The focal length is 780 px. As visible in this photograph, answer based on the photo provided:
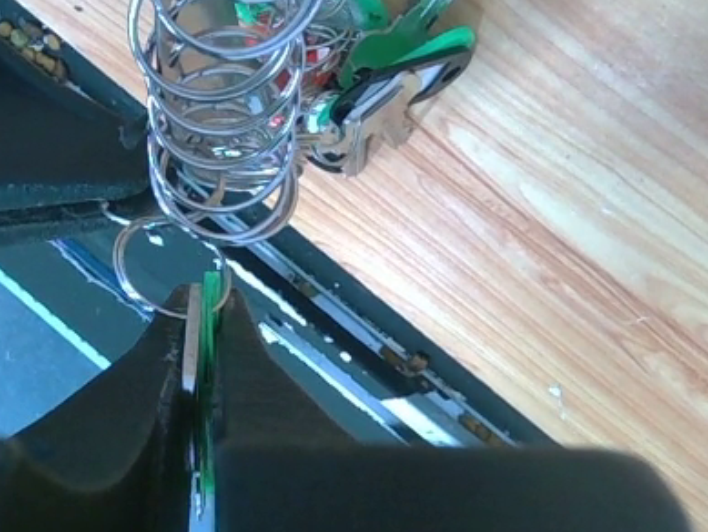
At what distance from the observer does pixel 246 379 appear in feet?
0.312

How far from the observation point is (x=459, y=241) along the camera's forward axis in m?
0.266

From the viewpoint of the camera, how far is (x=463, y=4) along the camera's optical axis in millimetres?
216

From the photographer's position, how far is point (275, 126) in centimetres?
12.1

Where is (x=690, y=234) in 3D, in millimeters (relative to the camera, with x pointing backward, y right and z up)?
(-233, 92, 10)

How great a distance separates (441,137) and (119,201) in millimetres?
139

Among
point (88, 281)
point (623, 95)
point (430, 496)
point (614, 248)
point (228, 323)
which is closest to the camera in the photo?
point (430, 496)

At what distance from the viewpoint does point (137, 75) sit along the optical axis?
277mm

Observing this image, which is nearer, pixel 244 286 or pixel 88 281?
pixel 244 286

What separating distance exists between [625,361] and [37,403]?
33.8 cm

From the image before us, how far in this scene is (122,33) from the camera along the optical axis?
0.268m

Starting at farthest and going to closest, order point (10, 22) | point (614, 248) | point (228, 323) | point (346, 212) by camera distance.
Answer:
point (10, 22) > point (346, 212) > point (614, 248) > point (228, 323)

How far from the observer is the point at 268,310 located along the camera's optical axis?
32.5 cm

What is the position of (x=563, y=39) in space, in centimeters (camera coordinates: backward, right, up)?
(-21.2, 5.5, 6.0)

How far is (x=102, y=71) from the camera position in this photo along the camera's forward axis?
0.924 ft

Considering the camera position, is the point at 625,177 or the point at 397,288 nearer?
the point at 625,177

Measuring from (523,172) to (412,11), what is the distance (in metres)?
0.059

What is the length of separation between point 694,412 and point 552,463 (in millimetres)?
257

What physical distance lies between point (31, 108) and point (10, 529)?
0.108m

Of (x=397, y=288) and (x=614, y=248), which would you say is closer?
(x=614, y=248)

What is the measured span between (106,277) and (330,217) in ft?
0.426

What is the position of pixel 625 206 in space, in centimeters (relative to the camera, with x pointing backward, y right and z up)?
(-23.5, 7.6, 1.8)

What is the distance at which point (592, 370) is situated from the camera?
0.276 meters
